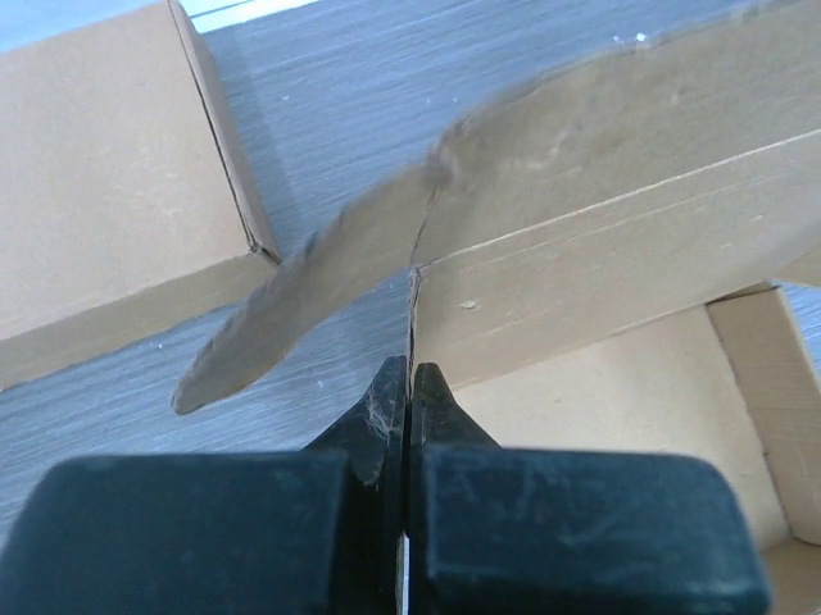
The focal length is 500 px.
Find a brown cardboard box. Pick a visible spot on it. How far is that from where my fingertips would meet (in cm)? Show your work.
Where the fingertips would meet: pixel (403, 366), depth ≈ 14.9 cm
Brown cardboard box: pixel (135, 231), depth ≈ 31.2 cm
Forward = object depth - fingertip depth = 31.2 - 14.9 = 16.3 cm
Right of the fingertips ≈ -17.0 cm
Down from the fingertips ≈ -6.6 cm
Total distance = sqrt(forward^2 + right^2 + down^2) = sqrt(16.3^2 + (-17.0)^2 + (-6.6)^2) = 24.5 cm
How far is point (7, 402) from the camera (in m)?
0.36
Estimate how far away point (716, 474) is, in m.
0.03
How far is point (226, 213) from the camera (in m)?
0.31
